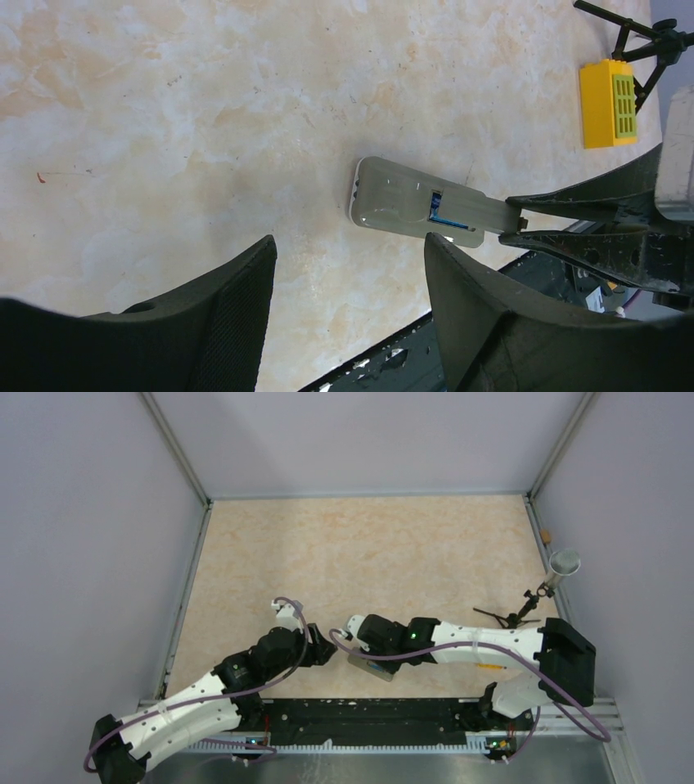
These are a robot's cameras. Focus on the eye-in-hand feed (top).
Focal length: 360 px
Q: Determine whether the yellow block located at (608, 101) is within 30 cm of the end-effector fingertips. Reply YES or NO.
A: NO
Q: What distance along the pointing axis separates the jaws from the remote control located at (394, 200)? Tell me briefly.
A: About 7.3 cm along the axis.
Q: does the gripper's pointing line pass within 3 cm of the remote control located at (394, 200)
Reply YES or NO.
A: NO
